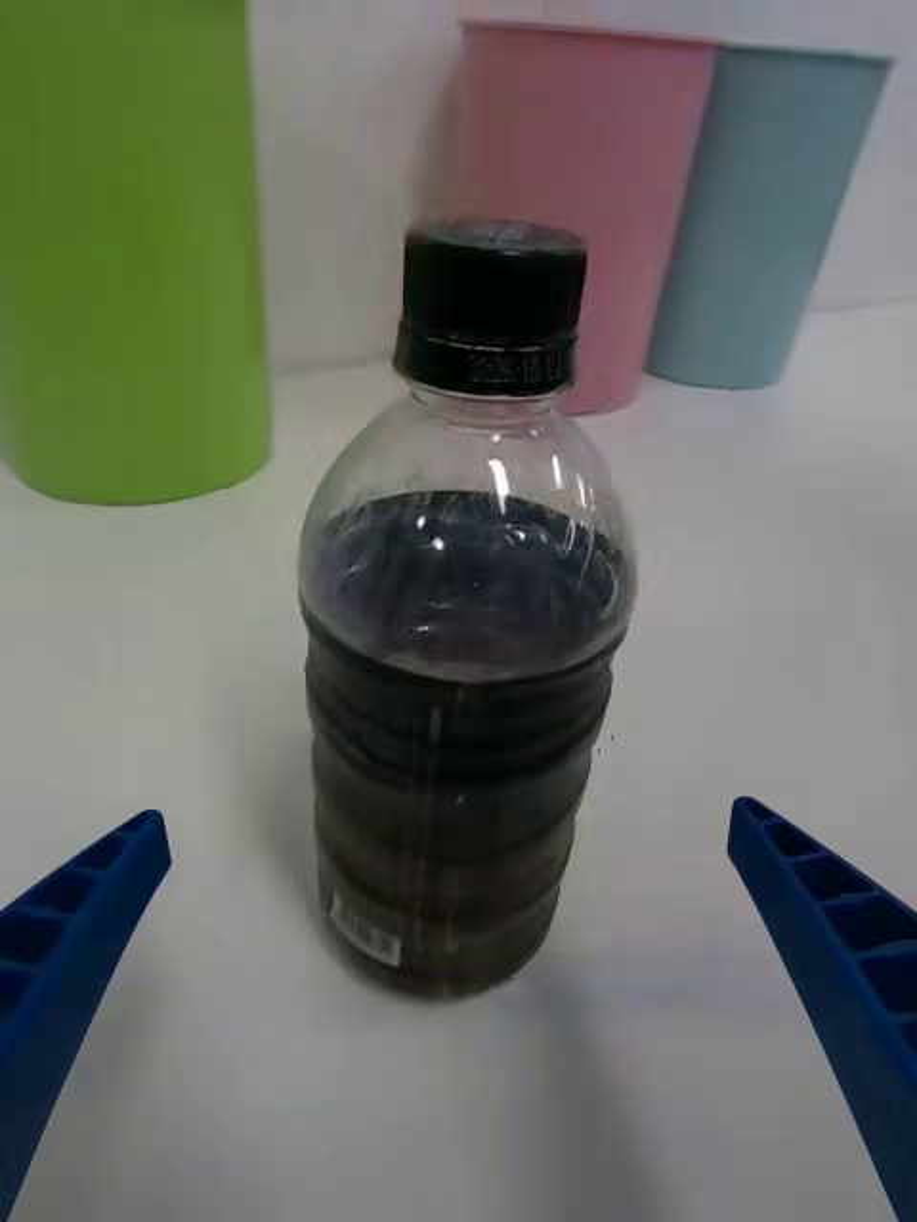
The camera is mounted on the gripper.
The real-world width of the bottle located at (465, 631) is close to 6.3 centimeters.
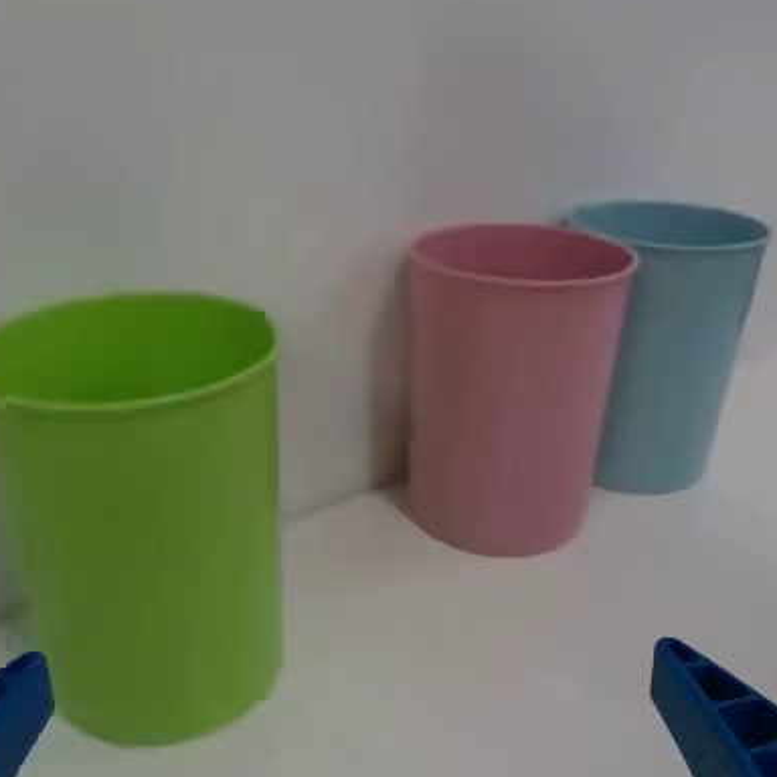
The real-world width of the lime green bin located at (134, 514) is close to 14.3 centimeters.
